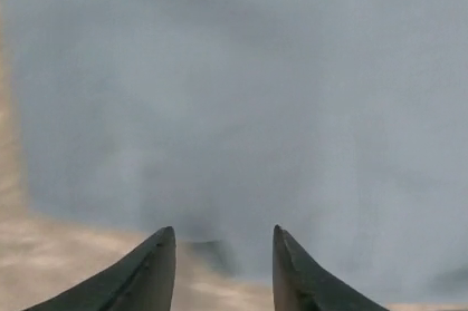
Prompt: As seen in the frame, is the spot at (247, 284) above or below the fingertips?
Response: Below

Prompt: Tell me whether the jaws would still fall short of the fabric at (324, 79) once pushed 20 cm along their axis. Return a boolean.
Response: False

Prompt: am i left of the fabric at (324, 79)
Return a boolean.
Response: True

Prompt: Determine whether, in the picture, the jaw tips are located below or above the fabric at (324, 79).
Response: Below

